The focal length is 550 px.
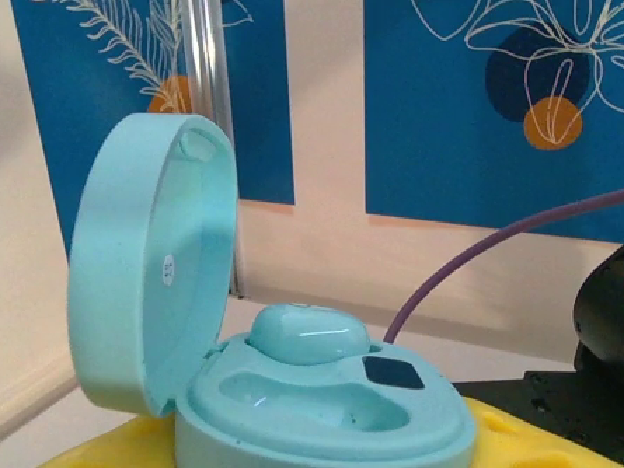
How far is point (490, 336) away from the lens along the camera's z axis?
2.429ft

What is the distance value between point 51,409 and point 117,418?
8.0 cm

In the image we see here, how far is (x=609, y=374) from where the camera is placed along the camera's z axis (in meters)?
0.229

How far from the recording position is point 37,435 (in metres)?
0.561

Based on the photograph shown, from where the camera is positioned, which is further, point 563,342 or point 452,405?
point 563,342

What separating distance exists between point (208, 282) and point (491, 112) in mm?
601

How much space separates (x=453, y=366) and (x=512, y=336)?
0.140m

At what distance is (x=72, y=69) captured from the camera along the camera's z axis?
608mm

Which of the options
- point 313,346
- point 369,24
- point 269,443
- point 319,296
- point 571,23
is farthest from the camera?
point 319,296

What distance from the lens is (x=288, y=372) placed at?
0.083 meters

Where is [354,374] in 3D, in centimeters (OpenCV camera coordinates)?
(0.6, 2.1, 8.2)

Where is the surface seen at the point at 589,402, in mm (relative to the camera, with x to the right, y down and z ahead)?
(116, 71, 228)

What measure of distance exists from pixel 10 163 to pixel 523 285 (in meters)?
0.605

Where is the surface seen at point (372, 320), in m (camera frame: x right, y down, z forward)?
(0.090, 0.128, 0.819)

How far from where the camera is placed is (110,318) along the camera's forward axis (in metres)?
0.070

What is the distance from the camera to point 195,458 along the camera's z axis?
0.232ft

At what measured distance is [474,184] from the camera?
0.682 meters

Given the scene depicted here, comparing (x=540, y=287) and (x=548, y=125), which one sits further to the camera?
(x=540, y=287)

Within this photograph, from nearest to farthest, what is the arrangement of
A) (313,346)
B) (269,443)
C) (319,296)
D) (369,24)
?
(269,443) < (313,346) < (369,24) < (319,296)

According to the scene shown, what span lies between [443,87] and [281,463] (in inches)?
25.64

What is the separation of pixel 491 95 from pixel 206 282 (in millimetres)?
600

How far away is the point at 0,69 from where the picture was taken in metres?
0.535

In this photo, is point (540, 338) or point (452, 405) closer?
point (452, 405)
